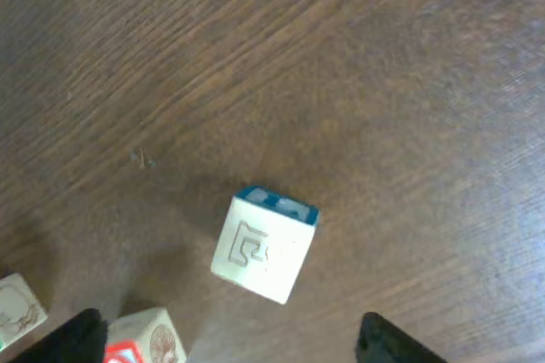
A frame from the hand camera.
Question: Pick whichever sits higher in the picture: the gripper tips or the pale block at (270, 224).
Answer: the pale block at (270, 224)

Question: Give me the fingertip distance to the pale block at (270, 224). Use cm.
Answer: about 4.8 centimeters

